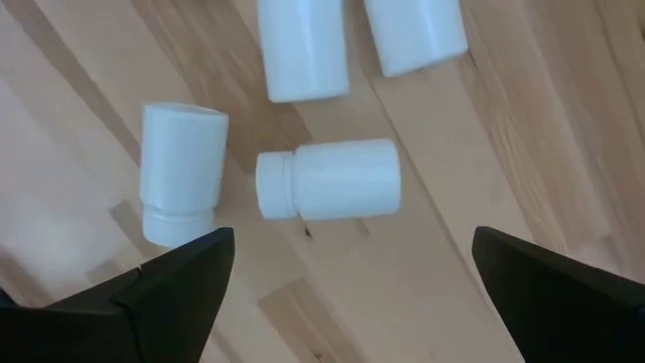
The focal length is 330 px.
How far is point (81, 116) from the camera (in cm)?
18.6
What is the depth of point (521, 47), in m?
0.176
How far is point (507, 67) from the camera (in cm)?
17.9
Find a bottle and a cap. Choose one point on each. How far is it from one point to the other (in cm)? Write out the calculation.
Bottle: at (333, 180), depth ≈ 15.8 cm
Cap: at (274, 172), depth ≈ 16.1 cm
Offset in the image plane ≈ 2.9 cm
Depth offset = 16.1 - 15.8 = 0.3 cm
Distance = sqrt(offset in the image plane^2 + depth offset^2) = sqrt(2.9^2 + 0.3^2) = 2.9 cm
